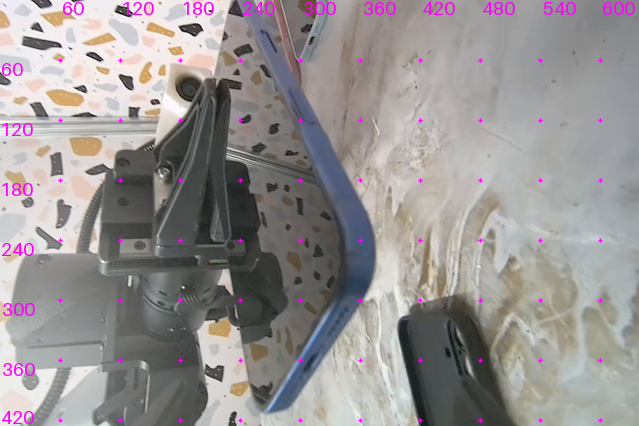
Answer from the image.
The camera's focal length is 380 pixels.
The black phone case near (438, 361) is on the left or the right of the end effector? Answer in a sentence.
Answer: It's right for the black phone case near (438, 361).
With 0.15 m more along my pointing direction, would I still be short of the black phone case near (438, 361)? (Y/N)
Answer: N
